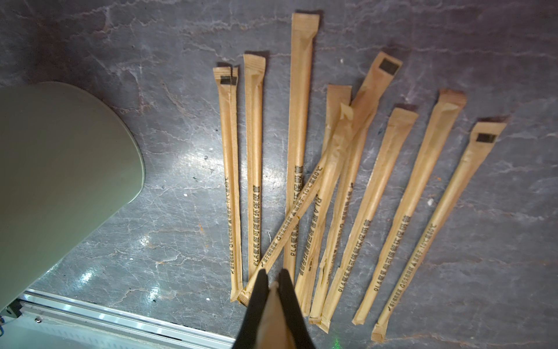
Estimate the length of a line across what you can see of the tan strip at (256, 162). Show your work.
Real size: about 16.9 cm
Edge pixels: (254, 55), (259, 261)
Apparent size = sqrt((259 - 254)^2 + (261 - 55)^2) = 206 px
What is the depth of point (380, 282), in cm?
19.1
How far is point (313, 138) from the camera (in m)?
0.142
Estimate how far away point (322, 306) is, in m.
0.222
